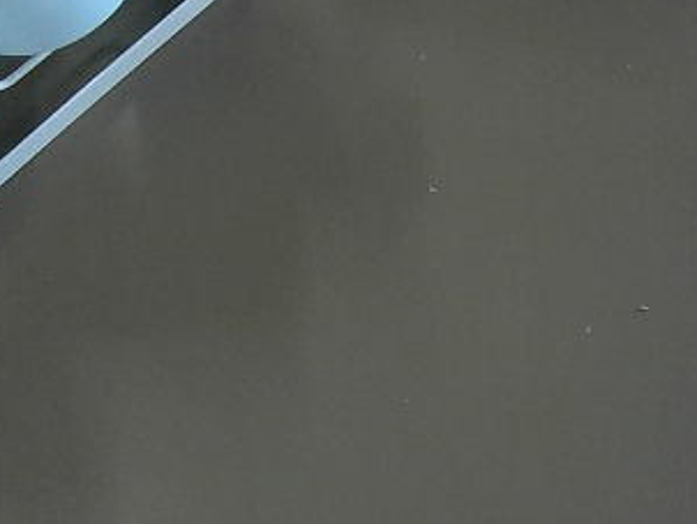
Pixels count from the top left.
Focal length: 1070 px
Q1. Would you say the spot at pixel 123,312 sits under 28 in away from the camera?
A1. yes

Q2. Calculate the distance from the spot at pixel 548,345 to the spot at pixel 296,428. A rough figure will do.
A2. 4 in

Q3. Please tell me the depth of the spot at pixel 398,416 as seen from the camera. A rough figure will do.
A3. 16 in

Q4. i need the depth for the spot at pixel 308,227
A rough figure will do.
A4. 16 in

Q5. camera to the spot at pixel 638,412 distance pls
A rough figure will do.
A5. 15 in

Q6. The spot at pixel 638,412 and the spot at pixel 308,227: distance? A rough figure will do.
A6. 6 in

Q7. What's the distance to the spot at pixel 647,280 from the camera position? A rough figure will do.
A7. 16 in

